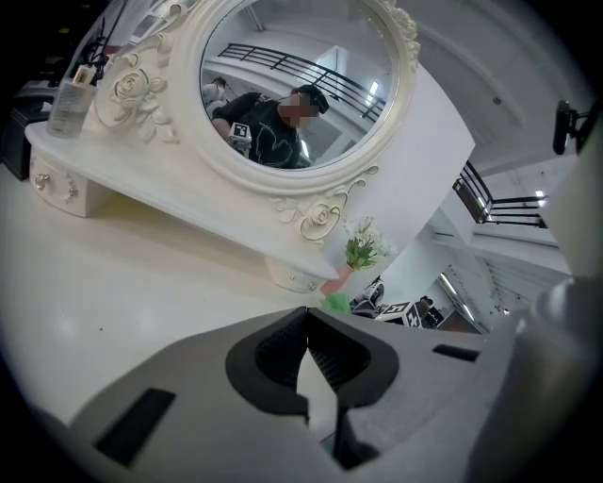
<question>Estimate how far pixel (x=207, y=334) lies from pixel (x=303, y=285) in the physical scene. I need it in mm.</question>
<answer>About 304 millimeters</answer>
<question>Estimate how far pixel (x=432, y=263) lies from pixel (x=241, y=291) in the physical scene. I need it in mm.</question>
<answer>About 4271 millimeters</answer>
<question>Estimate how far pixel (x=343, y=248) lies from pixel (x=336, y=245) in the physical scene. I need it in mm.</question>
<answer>About 24 millimeters</answer>
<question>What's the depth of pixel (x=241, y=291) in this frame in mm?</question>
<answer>About 245 millimeters</answer>
